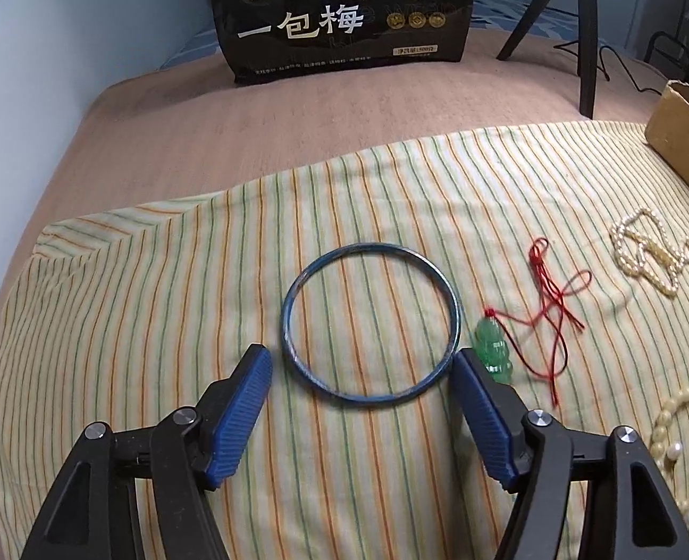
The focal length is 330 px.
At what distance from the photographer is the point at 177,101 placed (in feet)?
0.865

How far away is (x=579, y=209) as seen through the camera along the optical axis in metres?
0.147

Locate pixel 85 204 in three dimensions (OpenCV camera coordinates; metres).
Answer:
(-0.204, -0.056, 0.193)

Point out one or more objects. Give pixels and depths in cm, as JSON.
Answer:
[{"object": "striped cloth", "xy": [145, 304], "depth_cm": 13.8}]

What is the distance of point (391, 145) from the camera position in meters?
0.180

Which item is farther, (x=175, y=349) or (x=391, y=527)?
(x=175, y=349)

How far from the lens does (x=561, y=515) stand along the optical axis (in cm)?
4.2

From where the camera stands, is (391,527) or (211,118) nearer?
(391,527)

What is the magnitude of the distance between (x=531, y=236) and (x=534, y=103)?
164 mm

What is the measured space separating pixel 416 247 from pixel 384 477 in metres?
0.096

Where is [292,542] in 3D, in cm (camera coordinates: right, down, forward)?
(-1.9, 9.0, 8.5)

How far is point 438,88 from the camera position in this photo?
0.230 metres

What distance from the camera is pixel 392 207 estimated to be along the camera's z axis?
0.512 ft

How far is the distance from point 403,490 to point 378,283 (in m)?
0.082

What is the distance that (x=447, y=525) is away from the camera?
0.084 meters

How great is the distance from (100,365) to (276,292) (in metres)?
0.097

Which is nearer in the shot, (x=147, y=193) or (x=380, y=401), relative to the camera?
(x=380, y=401)

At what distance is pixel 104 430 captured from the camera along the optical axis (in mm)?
69
